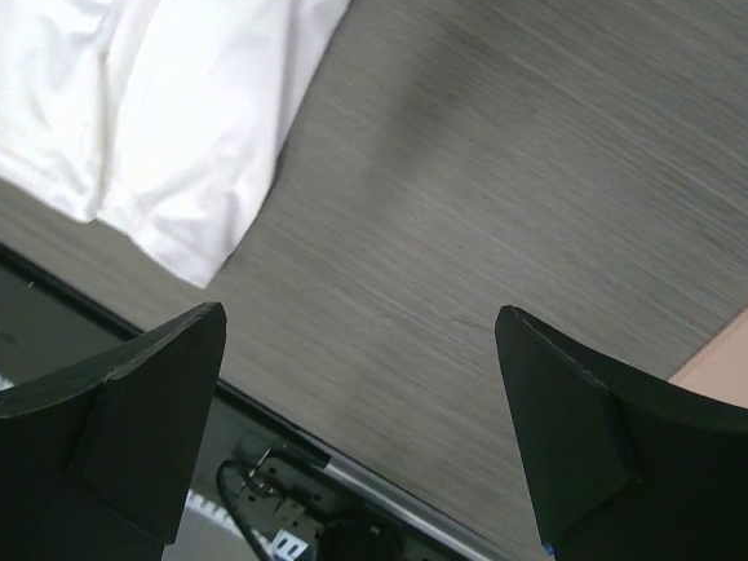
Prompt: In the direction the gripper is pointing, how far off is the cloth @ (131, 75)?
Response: 17 centimeters

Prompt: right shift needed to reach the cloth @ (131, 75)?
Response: No

